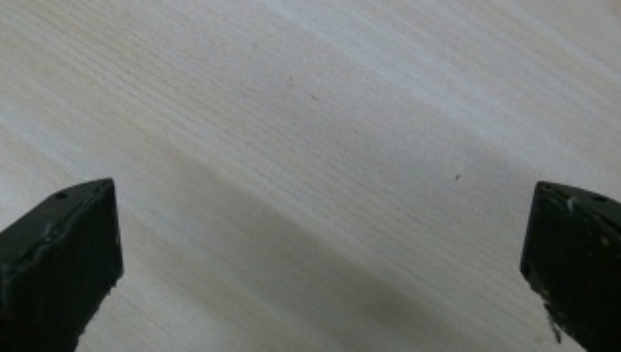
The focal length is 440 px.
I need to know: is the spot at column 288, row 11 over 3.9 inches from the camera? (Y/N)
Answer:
Y
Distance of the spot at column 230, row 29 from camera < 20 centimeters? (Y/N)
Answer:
Y
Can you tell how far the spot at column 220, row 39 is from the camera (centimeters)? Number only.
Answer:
14.3
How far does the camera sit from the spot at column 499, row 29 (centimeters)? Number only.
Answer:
14.9
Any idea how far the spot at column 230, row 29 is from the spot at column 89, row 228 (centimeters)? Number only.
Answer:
9.2
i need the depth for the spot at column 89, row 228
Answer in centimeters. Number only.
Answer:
7.4
